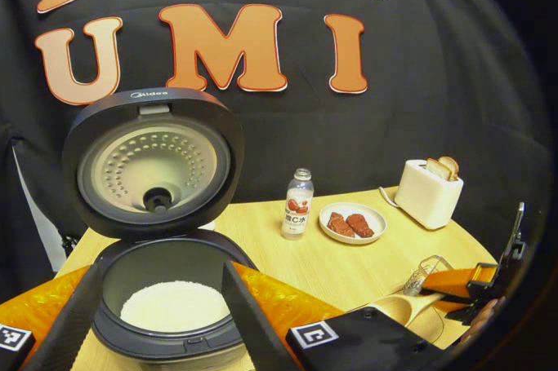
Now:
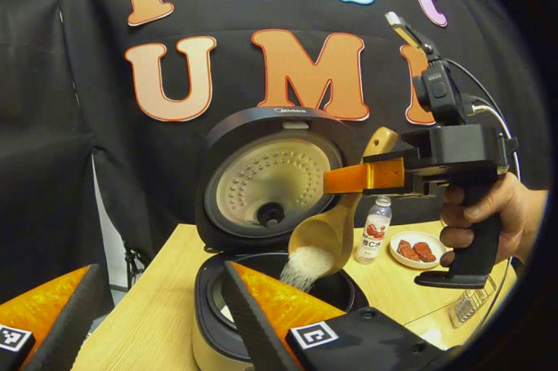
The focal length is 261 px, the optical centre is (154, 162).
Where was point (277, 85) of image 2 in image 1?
[186, 60]
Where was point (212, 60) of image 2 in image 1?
[119, 40]
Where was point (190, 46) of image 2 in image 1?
[97, 28]
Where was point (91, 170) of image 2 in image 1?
[13, 162]
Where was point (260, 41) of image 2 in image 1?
[167, 18]
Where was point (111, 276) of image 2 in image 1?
[53, 263]
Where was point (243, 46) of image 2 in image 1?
[151, 23]
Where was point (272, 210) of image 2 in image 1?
[157, 197]
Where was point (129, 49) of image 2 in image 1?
[38, 36]
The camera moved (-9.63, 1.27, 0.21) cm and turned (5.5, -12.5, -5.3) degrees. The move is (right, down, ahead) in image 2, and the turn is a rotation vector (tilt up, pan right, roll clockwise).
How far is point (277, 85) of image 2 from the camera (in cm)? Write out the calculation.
Same point in image 1: (186, 60)
Lens distortion: too large to triangulate
Depth ≈ 69.0 cm
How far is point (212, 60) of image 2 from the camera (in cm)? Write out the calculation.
Same point in image 1: (119, 40)
Lens distortion: too large to triangulate
Depth ≈ 75.9 cm
